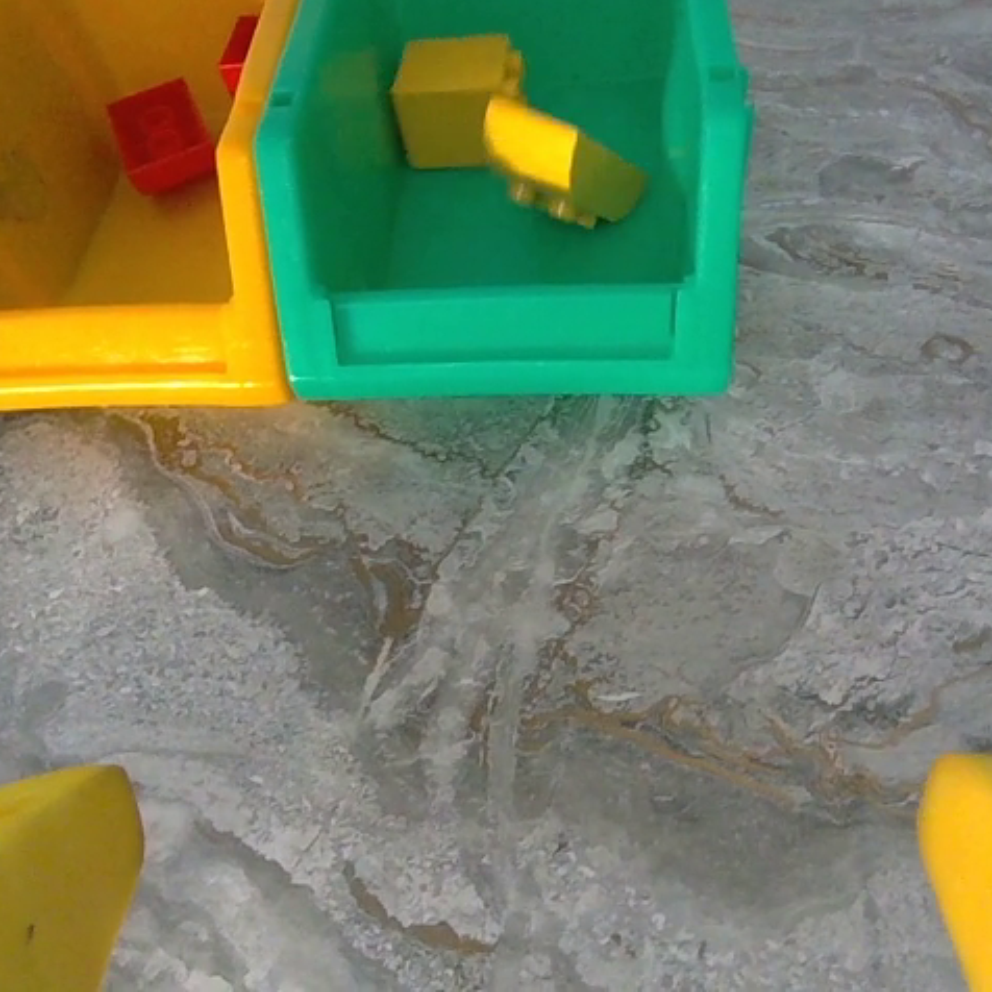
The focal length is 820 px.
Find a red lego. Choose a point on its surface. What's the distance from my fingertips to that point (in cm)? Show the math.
Where the fingertips would meet: at (530, 800), depth ~ 9.3 cm
Red lego: at (159, 128), depth ~ 30.5 cm
Forward = object depth - fingertip depth = 30.5 - 9.3 = 21.2 cm
Right of the fingertips ~ -13.8 cm
Down from the fingertips ~ -17.3 cm
Distance = sqrt(forward**2 + right**2 + down**2) = sqrt(21.2**2 + (-13.8)**2 + (-17.3)**2) = 30.6 cm
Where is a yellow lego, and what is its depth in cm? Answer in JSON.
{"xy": [447, 80], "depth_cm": 28.4}
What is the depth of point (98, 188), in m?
0.315
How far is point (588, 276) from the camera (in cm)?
27.1
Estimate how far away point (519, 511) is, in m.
0.235
